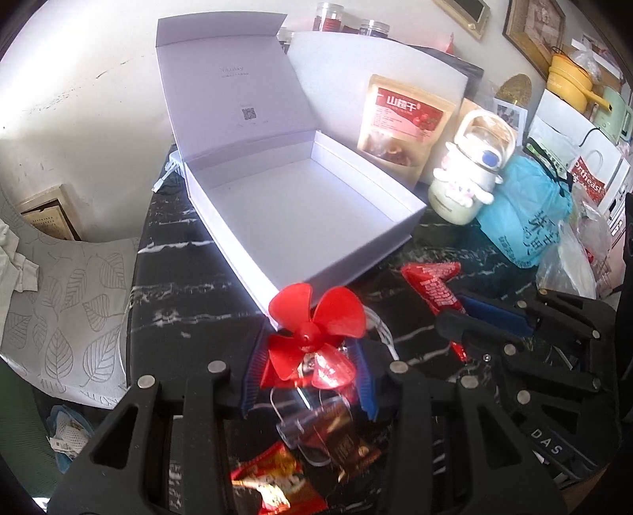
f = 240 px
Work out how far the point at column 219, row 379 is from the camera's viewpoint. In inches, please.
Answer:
Around 2.8 in
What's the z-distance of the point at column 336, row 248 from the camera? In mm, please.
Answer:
Around 281 mm
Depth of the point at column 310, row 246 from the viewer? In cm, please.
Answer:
Around 27.8 cm
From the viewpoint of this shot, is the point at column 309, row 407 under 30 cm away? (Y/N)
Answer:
Y
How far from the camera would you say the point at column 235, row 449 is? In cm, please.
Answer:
Around 13.8 cm
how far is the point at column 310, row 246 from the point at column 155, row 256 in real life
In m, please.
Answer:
Around 0.182 m
